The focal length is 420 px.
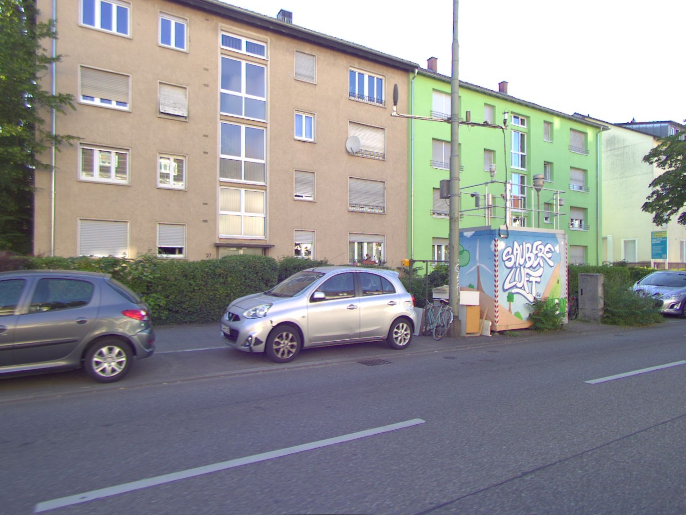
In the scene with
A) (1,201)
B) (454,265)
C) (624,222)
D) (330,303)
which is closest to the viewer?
(330,303)

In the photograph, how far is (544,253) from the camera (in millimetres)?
11002

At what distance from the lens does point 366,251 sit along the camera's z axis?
22.6 m

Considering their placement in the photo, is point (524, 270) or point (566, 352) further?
point (524, 270)

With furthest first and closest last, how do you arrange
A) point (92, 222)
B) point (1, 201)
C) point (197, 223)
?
point (197, 223)
point (92, 222)
point (1, 201)

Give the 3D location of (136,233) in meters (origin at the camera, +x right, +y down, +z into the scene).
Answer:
(-8.08, -0.91, 16.25)

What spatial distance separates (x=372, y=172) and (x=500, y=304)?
13434mm

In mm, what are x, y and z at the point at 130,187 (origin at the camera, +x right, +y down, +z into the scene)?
(-8255, -2601, 16155)

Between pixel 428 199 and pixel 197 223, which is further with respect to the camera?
pixel 428 199

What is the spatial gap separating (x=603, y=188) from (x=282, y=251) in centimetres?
3585

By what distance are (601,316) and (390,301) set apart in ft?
26.3

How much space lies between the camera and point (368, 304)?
7724 millimetres

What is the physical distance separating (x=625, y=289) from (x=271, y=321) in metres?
11.1

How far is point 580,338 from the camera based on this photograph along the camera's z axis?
9109mm

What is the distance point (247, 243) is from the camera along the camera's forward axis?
18949 mm

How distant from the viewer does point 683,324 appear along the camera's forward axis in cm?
1169

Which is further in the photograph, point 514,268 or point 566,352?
point 514,268

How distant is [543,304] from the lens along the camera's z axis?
10.5 meters

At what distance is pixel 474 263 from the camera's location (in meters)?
10.4

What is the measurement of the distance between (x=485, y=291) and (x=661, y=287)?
28.0ft

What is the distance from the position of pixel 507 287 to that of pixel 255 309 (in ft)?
20.7

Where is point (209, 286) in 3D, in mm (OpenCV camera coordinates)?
(-3327, 689, 10353)

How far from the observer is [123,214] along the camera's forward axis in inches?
631
